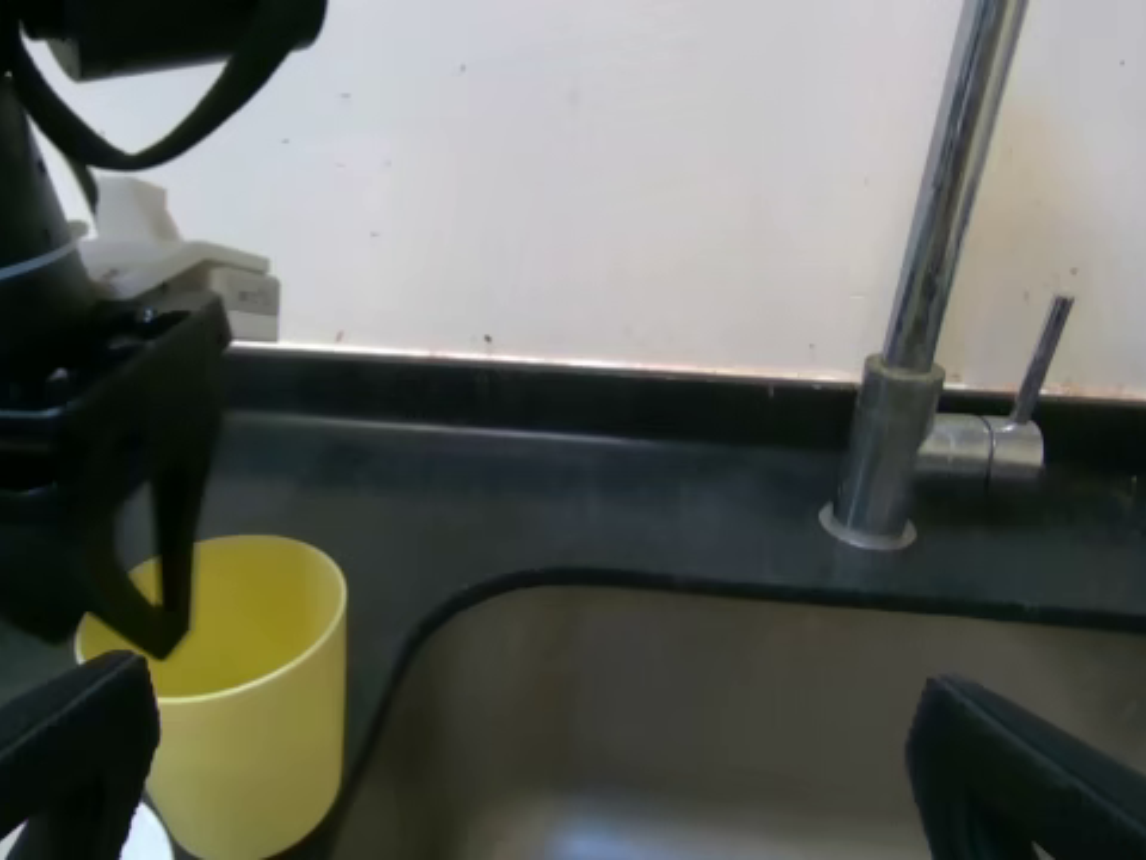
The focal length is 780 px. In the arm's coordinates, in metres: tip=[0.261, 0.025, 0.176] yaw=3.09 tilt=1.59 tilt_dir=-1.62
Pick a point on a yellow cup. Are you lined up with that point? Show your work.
Yellow cup: pixel (247, 693)
Going straight down, the gripper lands: below the image
Error right in the image ~ -0.080 m
Error up in the image ~ 0.076 m
Image right, in the arm's axes = (cos(yaw), sin(yaw)) = (cos(3.09), sin(3.09)) = (-0.999, 0.052)
Image up, in the arm's axes = (-sin(yaw), cos(yaw)) = (-0.052, -0.999)
Move = error right * image right + error up * image up = -0.080 * (-0.999, 0.052) + 0.076 * (-0.052, -0.999) = (0.076, -0.080) m
Goal = tip + move = (0.261, 0.025) + (0.076, -0.080) = (0.337, -0.055) m
Distance to move = sqrt(0.076**2 + (-0.080)**2) = 0.110 m
Lined up (within 0.02 m)? 0.110 >= 0.02, so no
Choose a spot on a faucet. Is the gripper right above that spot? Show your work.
Faucet: pixel (922, 311)
Going straight down, the gripper lands: below the image
Error right in the image ~ 0.172 m
Error up in the image ~ 0.283 m
Image right, in the arm's axes = (cos(yaw), sin(yaw)) = (cos(3.09), sin(3.09)) = (-0.999, 0.052)
Image up, in the arm's axes = (-sin(yaw), cos(yaw)) = (-0.052, -0.999)
Move = error right * image right + error up * image up = 0.172 * (-0.999, 0.052) + 0.283 * (-0.052, -0.999) = (-0.187, -0.274) m
Goal = tip + move = (0.261, 0.025) + (-0.187, -0.274) = (0.074, -0.249) m
Distance to move = sqrt((-0.187)**2 + (-0.274)**2) = 0.332 m
Lined up (within 0.02 m)? 0.332 >= 0.02, so no
